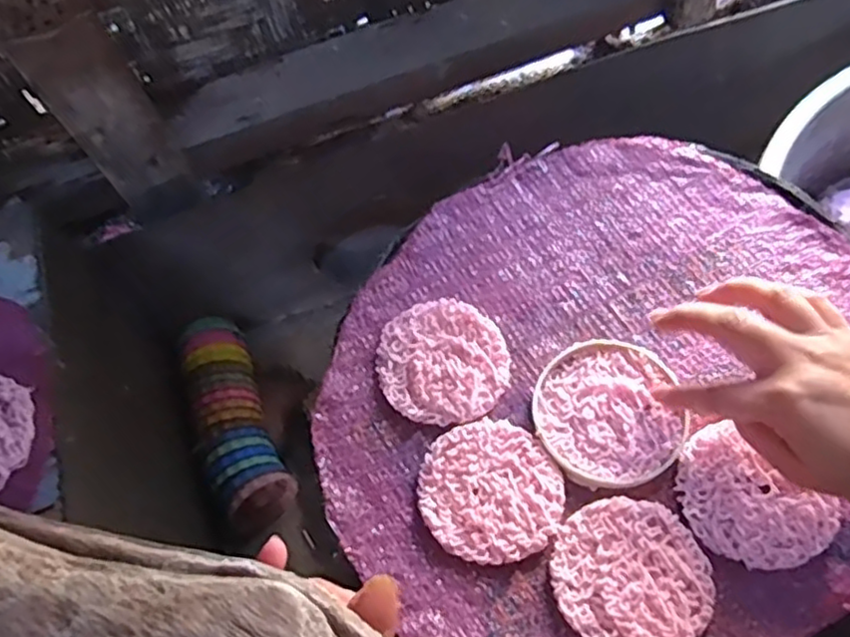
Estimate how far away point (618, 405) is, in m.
0.39
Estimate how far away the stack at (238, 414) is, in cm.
61.9
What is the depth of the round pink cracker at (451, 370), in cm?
42.2
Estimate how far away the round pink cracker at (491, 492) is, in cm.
38.6
